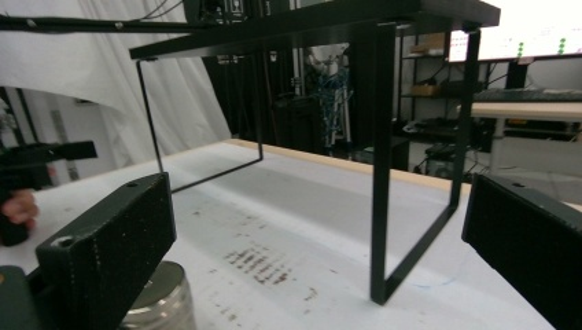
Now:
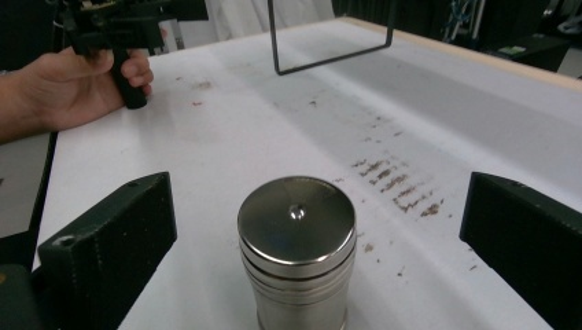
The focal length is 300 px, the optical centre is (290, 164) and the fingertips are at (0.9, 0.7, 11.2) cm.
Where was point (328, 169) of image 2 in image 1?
[204, 264]
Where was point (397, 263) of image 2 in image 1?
[253, 323]
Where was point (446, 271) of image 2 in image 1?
[288, 319]
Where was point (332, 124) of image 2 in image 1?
[211, 228]
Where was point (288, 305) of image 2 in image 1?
out of view
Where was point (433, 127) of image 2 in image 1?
[289, 217]
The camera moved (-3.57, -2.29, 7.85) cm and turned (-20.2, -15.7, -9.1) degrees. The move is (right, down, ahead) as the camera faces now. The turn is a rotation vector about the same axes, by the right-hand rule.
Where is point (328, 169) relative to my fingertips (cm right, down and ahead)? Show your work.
Match in image 1: (204, 264)
Lens distortion: small
Corrected for the turn = (204, 264) rotated by (20.2, 15.7, 9.1) degrees = (285, 146)
Parallax in x = 285 - 328 = -43 px
Pixels from centre = 285 - 290 = -5 px
Depth = (focal length × move right - pixels from centre × move ahead) / parallax = (300 × (-3.57) - (-5) × 7.85) / (-43) = (-1071 - (-39.25)) / (-43) = -1031.75 / (-43) = 24.0 cm
Right of the camera = (x - centre x) × depth / focal length = (328 - 290) × 24.0 / 300 = 3.0 cm
Down from the camera = (y - centre y) × depth / focal length = (169 - 164) × 24.0 / 300 = 0.4 cm
Offset = (right, down, depth) - fingertips = (3.0, 0.4, 24.0) - (0.9, 0.7, 11.2) = (2.1, -0.3, 12.8) cm
Is that point where the fingertips would close? no
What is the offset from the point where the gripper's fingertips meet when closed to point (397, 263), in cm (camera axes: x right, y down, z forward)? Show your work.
Match in image 1: (253, 323)
Lens distortion: small
Corrected for the turn = (253, 323) rotated by (20.2, 15.7, 9.1) degrees = (322, 204)
Parallax in x = 322 - 397 = -75 px
Pixels from centre = 322 - 290 = 32 px
Depth = (focal length × move right - pixels from centre × move ahead) / parallax = (300 × (-3.57) - 32 × 7.85) / (-75) = (-1071 - 251.2) / (-75) = -1322.2 / (-75) = 17.6 cm
Right of the camera = (x - centre x) × depth / focal length = (397 - 290) × 17.6 / 300 = 6.3 cm
Down from the camera = (y - centre y) × depth / focal length = (263 - 164) × 17.6 / 300 = 5.8 cm
Offset = (right, down, depth) - fingertips = (6.3, 5.8, 17.6) - (0.9, 0.7, 11.2) = (5.4, 5.1, 6.4) cm
Is that point where the fingertips would close? no
